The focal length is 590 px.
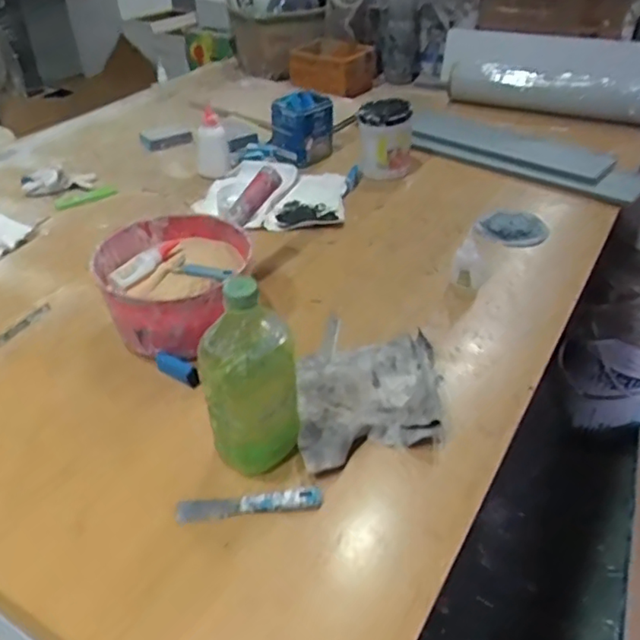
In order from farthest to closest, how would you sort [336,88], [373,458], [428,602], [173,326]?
[336,88] > [173,326] > [373,458] > [428,602]

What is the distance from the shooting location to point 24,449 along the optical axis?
25.41 inches

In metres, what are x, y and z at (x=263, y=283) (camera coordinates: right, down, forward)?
(-0.082, -0.053, 0.853)

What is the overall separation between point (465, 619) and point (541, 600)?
6.91 inches

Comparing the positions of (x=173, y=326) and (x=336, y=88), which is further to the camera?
(x=336, y=88)

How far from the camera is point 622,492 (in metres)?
1.527

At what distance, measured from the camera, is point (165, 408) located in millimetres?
692

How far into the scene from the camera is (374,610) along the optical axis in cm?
51.1

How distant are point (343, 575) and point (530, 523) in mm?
1039

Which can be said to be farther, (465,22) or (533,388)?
(465,22)

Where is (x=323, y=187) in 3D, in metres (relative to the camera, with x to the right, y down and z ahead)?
(0.006, -0.248, 1.103)

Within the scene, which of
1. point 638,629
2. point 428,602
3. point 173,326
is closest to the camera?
point 428,602

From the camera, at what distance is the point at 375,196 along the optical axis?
1.137m

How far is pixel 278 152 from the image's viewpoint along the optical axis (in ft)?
3.878

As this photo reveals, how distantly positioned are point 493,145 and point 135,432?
883 millimetres

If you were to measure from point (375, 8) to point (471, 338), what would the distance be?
3.679 feet

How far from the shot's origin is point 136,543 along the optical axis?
562 millimetres

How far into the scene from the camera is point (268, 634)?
0.495m

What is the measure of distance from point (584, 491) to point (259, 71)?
1384mm

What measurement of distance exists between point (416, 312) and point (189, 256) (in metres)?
0.322

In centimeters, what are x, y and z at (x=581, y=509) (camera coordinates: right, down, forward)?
(65.0, 47.1, 146.7)

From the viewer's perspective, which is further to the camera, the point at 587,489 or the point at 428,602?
the point at 587,489

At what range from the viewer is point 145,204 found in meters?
1.090
